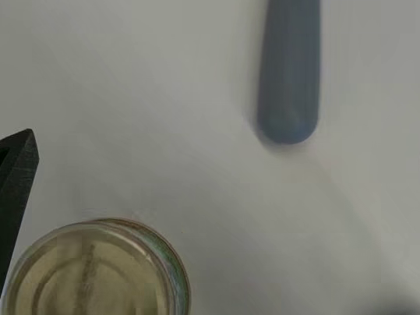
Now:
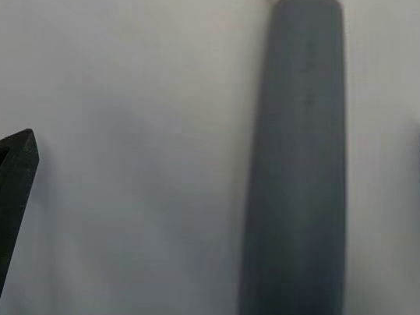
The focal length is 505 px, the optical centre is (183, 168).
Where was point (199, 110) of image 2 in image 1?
[222, 30]
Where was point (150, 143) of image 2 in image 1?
[192, 50]
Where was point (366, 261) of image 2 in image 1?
[324, 117]
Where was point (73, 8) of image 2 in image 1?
out of view
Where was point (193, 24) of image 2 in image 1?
out of view
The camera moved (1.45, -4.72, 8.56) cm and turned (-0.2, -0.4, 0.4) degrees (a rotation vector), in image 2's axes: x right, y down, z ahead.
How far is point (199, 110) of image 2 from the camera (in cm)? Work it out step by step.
In image 1: (222, 30)
Lens distortion: small
Without the rotation = (222, 30) rotated by (0.2, 0.4, -0.4) degrees = (225, 28)
Parallax in y = 28 − 110 = -82 px
Pixels from centre = 28 − 168 = -140 px
Depth = (focal length × move down − pixels from centre × move ahead) ÷ parallax = (505 × (-4.72) − (-140) × 8.56) ÷ (-82) = (-2383.6 − (-1198.4)) ÷ (-82) = -1185.2 ÷ (-82) = 14.5 cm
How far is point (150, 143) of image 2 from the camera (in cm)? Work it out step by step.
In image 1: (192, 50)
Lens distortion: small
Without the rotation = (192, 50) rotated by (0.2, 0.4, -0.4) degrees = (195, 48)
Parallax in y = 48 − 143 = -95 px
Pixels from centre = 48 − 168 = -120 px
Depth = (focal length × move down − pixels from centre × move ahead) ÷ parallax = (505 × (-4.72) − (-120) × 8.56) ÷ (-95) = (-2383.6 − (-1027.2)) ÷ (-95) = -1356.4 ÷ (-95) = 14.3 cm
